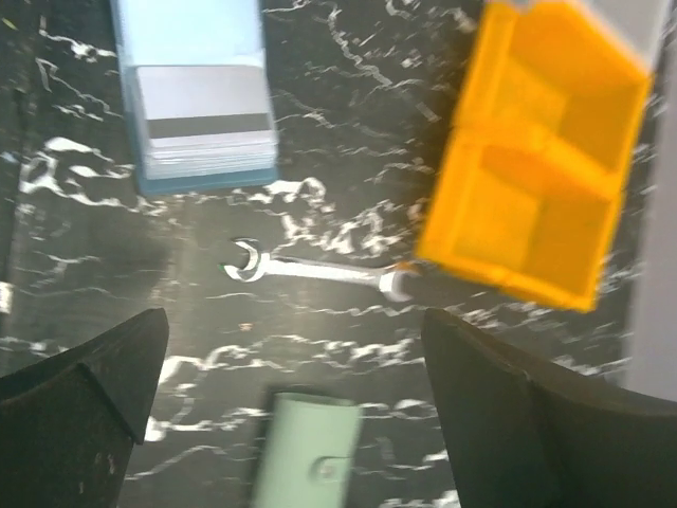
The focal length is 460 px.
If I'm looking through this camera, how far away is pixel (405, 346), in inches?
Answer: 17.4 inches.
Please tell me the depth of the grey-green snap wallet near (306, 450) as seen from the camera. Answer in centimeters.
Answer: 35.8 centimeters.
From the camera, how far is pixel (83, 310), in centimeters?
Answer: 29.5 centimeters.
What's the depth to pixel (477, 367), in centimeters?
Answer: 10.6 centimeters.
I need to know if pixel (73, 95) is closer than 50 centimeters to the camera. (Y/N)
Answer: Y.
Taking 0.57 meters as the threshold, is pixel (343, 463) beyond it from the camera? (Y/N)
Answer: N.
